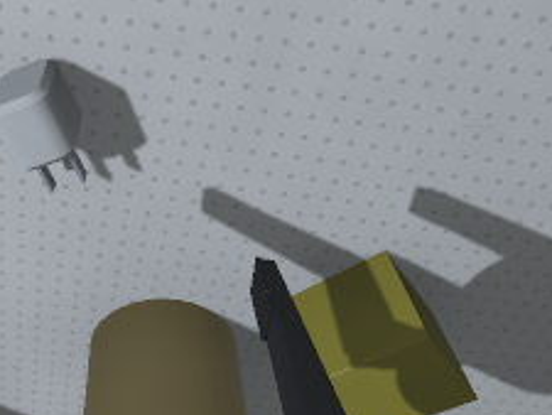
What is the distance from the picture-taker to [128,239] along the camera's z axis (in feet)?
0.817

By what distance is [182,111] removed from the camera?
0.711ft

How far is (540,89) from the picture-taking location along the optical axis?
0.241m

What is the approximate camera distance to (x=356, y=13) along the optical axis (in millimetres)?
209

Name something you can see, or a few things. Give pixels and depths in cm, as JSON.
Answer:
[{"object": "block", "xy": [381, 347], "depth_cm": 24.5}, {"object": "plug", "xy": [38, 119], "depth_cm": 17.0}]
